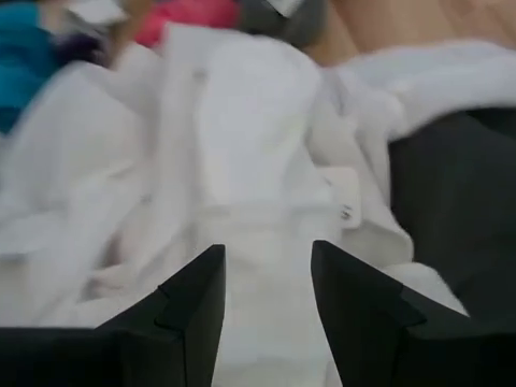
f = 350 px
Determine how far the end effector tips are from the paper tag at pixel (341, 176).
around 9.5 cm
